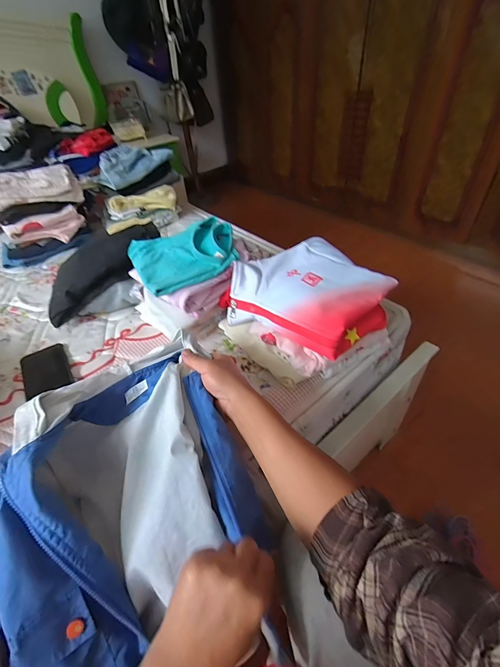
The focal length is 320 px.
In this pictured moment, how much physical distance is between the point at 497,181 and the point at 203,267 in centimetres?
222.5

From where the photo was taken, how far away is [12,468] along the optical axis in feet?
1.086

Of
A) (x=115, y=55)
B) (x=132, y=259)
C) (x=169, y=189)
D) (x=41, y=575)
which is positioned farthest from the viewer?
(x=115, y=55)

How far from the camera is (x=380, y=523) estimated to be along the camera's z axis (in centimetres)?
32.0

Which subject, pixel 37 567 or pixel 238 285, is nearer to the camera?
pixel 37 567

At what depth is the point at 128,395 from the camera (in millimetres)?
466

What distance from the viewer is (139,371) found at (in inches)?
18.67

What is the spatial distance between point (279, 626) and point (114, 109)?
245.4cm

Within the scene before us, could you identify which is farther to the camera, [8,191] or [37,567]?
[8,191]

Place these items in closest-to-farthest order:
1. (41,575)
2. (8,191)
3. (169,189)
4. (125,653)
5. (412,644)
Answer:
(412,644) < (41,575) < (125,653) < (8,191) < (169,189)

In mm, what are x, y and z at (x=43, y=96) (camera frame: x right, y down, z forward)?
(-1035, -1187, 1626)

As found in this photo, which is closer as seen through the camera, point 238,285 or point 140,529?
point 140,529

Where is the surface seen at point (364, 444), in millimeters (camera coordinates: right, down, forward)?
(372, 363, 1058)

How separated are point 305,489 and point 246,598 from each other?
0.128 meters

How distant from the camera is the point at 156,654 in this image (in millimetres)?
258

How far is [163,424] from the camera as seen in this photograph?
406 millimetres

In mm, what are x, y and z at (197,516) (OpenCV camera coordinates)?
(-60, 208, 369)

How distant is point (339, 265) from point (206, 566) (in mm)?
481

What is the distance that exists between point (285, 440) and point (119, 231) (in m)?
0.601

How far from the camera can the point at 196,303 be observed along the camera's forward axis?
23.12 inches

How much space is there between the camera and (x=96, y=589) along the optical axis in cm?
33.3

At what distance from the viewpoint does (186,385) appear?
0.450 meters

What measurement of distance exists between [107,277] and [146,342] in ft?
0.515
